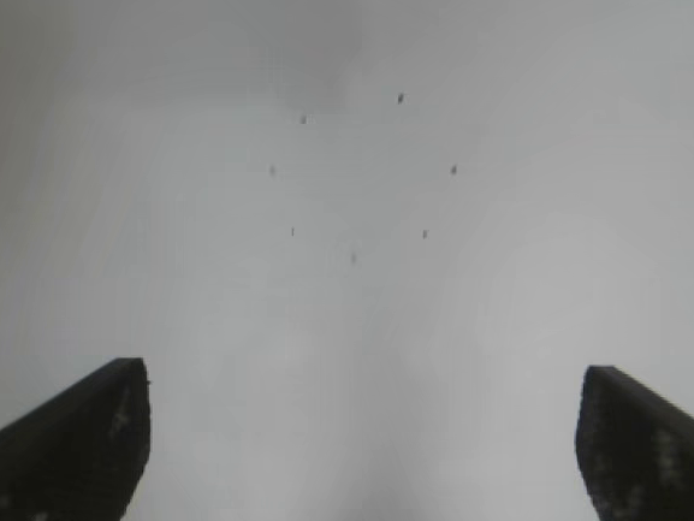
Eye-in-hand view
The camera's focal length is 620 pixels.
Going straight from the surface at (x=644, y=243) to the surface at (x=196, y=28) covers 26.1 cm.
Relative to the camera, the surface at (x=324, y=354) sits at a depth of 35.6 cm.
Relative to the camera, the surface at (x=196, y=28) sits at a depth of 32.1 cm.
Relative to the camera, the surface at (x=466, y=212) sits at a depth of 33.1 cm.
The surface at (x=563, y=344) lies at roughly 34.3 cm from the camera.
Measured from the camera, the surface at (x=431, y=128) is 32.2 cm away.
